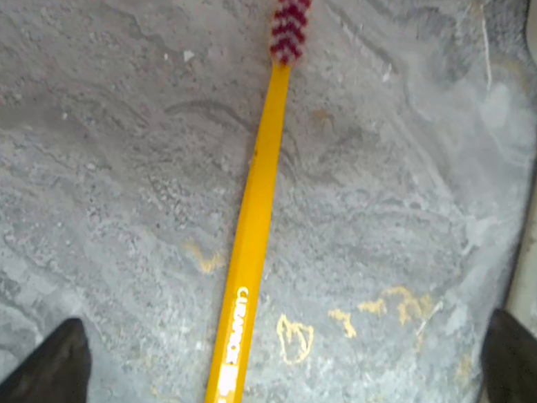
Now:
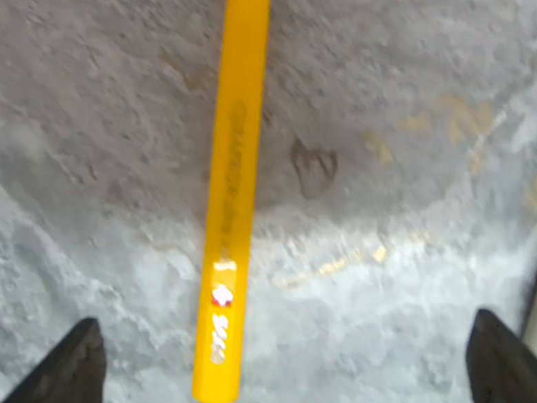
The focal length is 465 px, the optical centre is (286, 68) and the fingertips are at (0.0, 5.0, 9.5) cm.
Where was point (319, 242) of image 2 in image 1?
[295, 402]
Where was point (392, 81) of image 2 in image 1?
[358, 273]
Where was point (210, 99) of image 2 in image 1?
[220, 279]
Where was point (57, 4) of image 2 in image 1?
[111, 199]
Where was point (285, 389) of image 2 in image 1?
out of view
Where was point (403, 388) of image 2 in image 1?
out of view
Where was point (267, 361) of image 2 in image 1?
out of view
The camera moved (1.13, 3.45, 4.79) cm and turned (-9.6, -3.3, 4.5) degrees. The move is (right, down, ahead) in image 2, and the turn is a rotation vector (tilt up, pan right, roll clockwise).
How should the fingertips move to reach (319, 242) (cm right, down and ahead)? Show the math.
In image 1: (295, 402)
Lens distortion: small, but non-square pixels can throw off triangulation
Depth ≈ 13.3 cm
Right of the camera ≈ 1.0 cm
Down from the camera ≈ 4.7 cm
From the fingertips = (right, down, depth) - fingertips = (1.0, 4.7, 13.3) - (0.0, 5.0, 9.5) = (1.0, -0.3, 3.8) cm
If I closed now, would that point be between the fingertips? no
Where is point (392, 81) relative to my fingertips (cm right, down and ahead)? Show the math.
In image 1: (358, 273)
Lens distortion: small, but non-square pixels can throw off triangulation
Depth ≈ 12.7 cm
Right of the camera = (x - centre x) * depth / focal length = (392 - 286) * 12.7 / 465 = 2.9 cm
Down from the camera = (y - centre y) * depth / focal length = (81 - 68) * 12.7 / 465 = 0.4 cm
From the fingertips = (right, down, depth) - fingertips = (2.9, 0.4, 12.7) - (0.0, 5.0, 9.5) = (2.9, -4.6, 3.2) cm
If I closed now, would that point be between the fingertips? no
